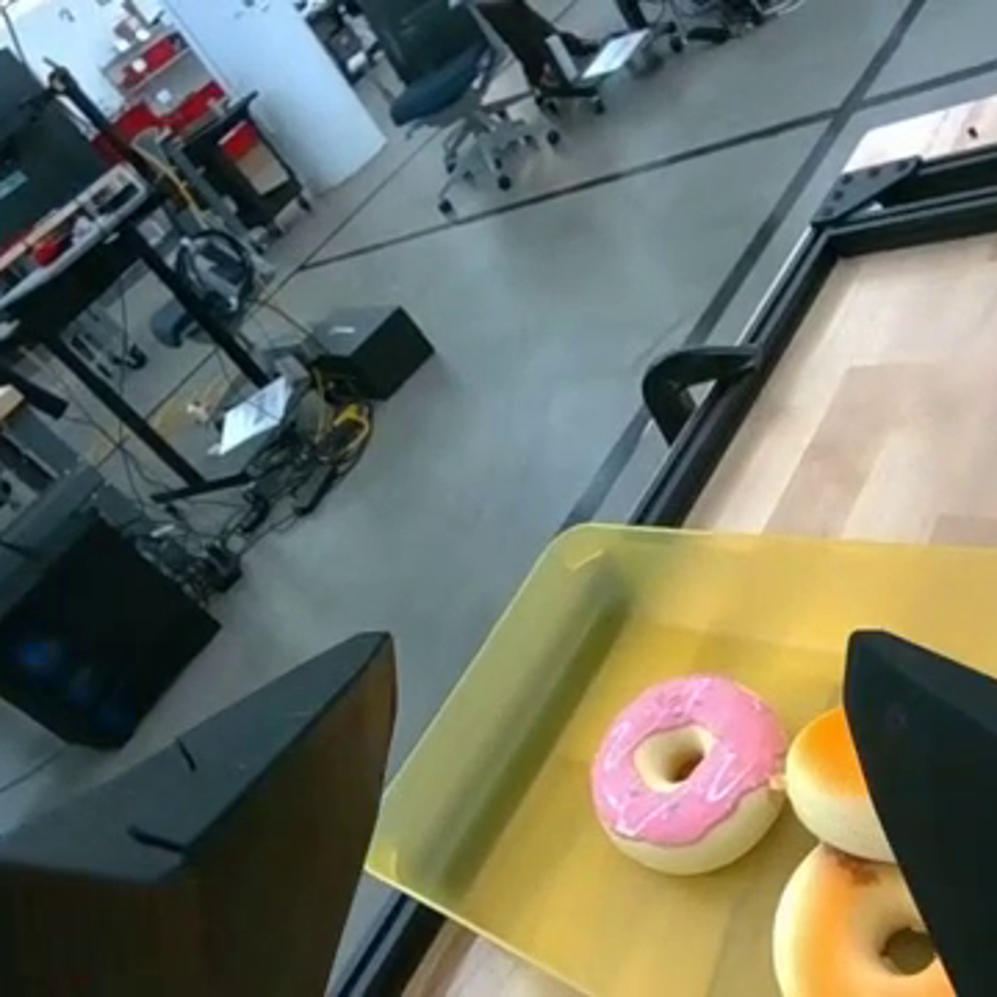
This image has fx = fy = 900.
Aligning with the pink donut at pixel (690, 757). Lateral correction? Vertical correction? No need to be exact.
right by 0.05 m / down by 0.17 m
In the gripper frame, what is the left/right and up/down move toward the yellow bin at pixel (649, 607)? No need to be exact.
right by 0.04 m / down by 0.15 m
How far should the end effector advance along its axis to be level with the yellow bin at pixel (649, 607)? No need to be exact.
about 0.31 m
